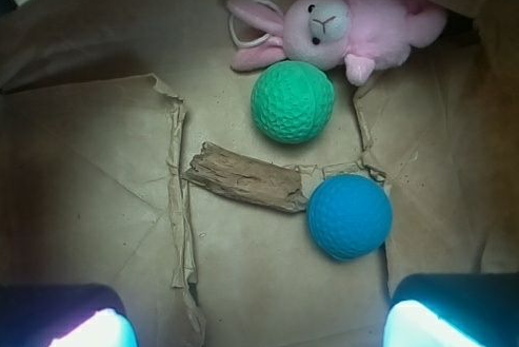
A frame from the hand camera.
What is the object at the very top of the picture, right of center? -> A pink toy rabbit
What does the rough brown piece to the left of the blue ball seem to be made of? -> Wood or bark
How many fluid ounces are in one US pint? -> There are 16 US fluid ounces in one US pint.
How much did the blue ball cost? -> I can't tell the price of the blue ball from a photo.
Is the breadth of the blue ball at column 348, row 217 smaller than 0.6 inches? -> No.
